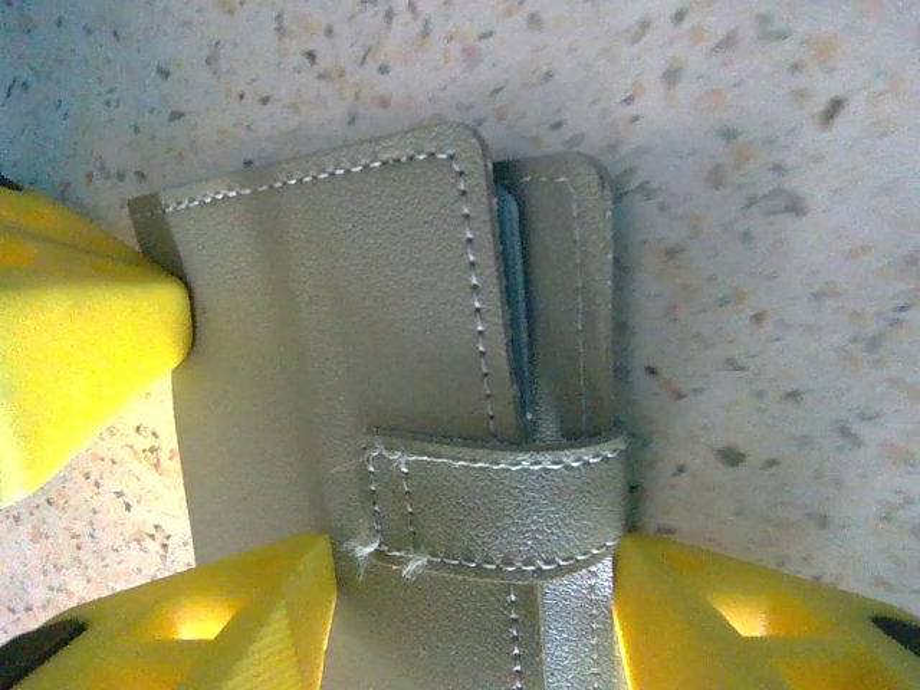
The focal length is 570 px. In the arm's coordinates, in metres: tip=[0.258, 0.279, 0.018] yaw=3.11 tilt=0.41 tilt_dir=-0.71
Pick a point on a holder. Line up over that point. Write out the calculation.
Holder: pixel (345, 316)
Spot straight below the gripper: (470, 559)
Error right in the image ≈ -0.017 m
Error up in the image ≈ 0.041 m
Image right, in the arm's axes = (cos(yaw), sin(yaw)) = (cos(3.11), sin(3.11)) = (-1.000, 0.032)
Image up, in the arm's axes = (-sin(yaw), cos(yaw)) = (-0.032, -1.000)
Move = error right × image right + error up × image up = -0.017 × (-1.000, 0.032) + 0.041 × (-0.032, -1.000) = (0.016, -0.042) m
Goal = tip + move = (0.258, 0.279) + (0.016, -0.042) = (0.274, 0.237) m
Length of the move = √(0.016² + (-0.042)²) = 0.045 m
Lined up already (within 0.02 m)? 0.045 ≥ 0.02, so no
